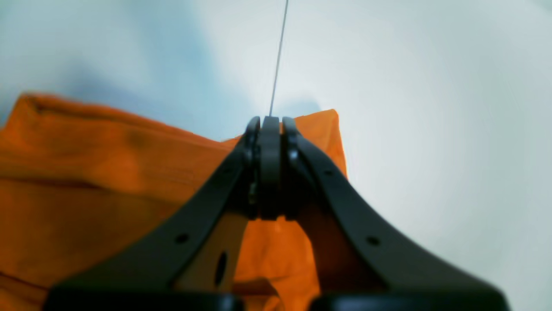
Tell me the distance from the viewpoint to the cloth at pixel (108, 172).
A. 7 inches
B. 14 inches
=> A
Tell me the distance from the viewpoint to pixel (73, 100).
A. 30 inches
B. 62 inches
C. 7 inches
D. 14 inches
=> C
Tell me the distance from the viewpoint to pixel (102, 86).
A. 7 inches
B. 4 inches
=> A
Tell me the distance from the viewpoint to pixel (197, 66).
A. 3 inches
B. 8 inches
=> B
